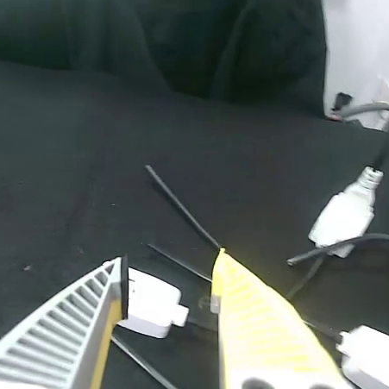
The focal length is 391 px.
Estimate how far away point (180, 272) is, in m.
0.268
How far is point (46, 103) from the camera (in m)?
0.388
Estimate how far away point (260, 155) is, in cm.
37.3
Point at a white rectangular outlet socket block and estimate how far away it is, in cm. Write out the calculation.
Position in the image: (153, 309)
Edge pixels: (143, 334), (162, 281)
Apparent size = sqrt((162 - 143)**2 + (334 - 281)**2) = 56 px
Physical size ~ 3.2 cm
Distance = focal length * physical size / apparent size = 391 * 3.2 / 56 = 22.3 cm
